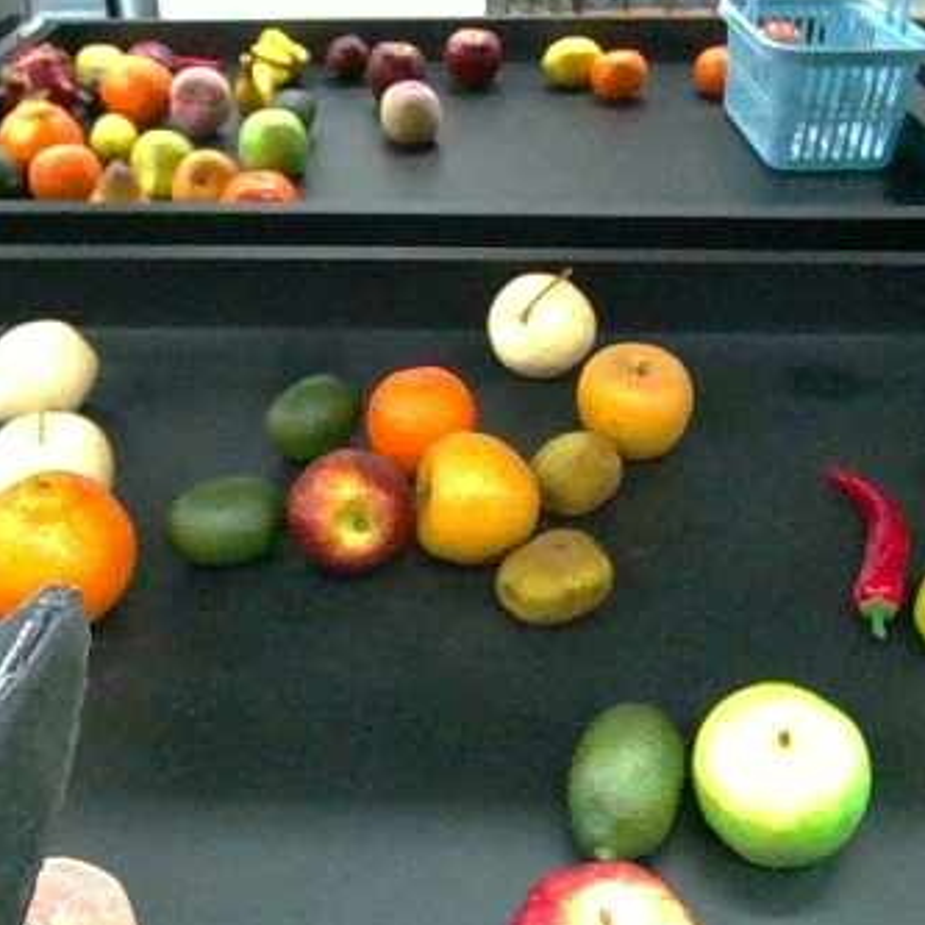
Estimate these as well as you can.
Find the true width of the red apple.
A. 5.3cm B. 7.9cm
B.
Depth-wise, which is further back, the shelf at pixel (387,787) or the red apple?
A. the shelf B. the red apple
B.
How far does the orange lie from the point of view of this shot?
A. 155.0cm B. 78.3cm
B.
